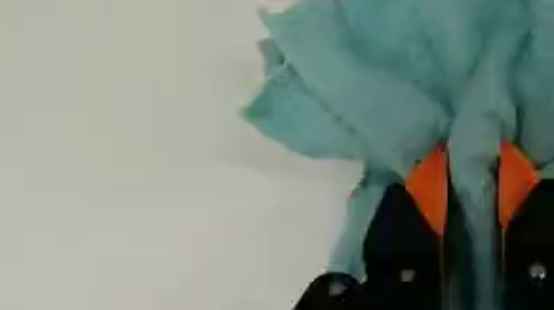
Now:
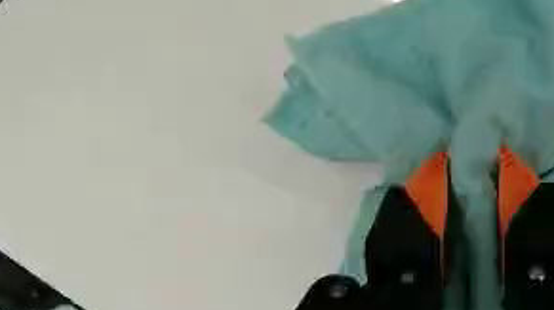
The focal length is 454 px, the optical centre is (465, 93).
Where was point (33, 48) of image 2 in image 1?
out of view
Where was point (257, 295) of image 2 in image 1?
out of view
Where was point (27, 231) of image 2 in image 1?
out of view
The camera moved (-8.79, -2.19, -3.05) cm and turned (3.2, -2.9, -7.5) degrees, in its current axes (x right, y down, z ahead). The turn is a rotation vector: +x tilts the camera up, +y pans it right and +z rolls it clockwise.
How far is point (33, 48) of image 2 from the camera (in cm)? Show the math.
Match in image 1: out of view, so can't triangulate
Estimated depth ~ 30.1 cm
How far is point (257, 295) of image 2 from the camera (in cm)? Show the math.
Match in image 1: out of view, so can't triangulate
Estimated depth ~ 23.8 cm
